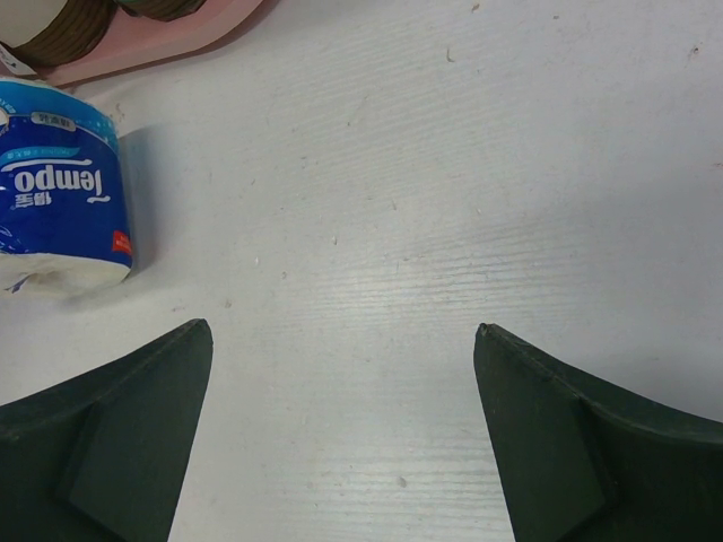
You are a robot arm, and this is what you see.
Euclidean distance the spot at (327, 67) to the spot at (374, 451) (inches) = 8.7
real distance the spot at (159, 98) to the spot at (425, 328) (inches) = 10.1
farther of the spot at (31, 169) and the spot at (159, 98) = spot at (159, 98)
the spot at (425, 328) z-depth (inches) = 9.9
the spot at (374, 451) depth estimate (inches) = 10.0
